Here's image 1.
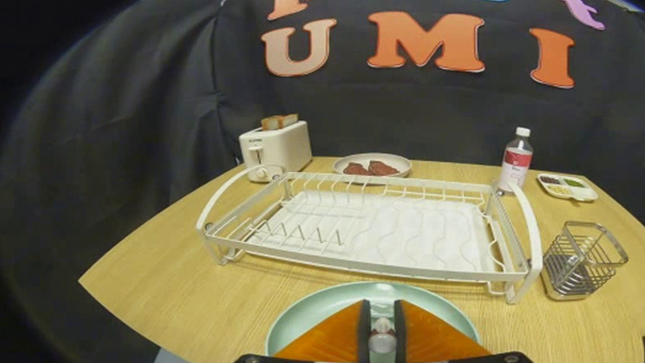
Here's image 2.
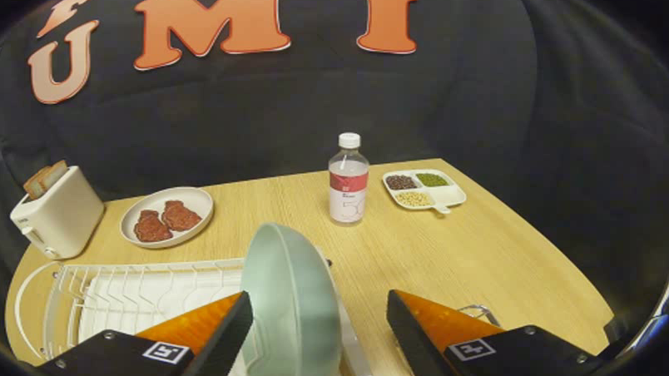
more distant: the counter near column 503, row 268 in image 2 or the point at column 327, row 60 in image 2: The point at column 327, row 60 in image 2.
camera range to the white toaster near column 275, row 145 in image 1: 621 millimetres.
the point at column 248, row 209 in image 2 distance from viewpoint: 492 millimetres.
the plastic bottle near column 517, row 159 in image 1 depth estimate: 439 millimetres.
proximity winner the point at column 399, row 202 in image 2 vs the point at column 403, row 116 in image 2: The point at column 399, row 202 in image 2.
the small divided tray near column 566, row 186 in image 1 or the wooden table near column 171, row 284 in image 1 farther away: The small divided tray.
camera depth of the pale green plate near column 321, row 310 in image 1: 258 millimetres.
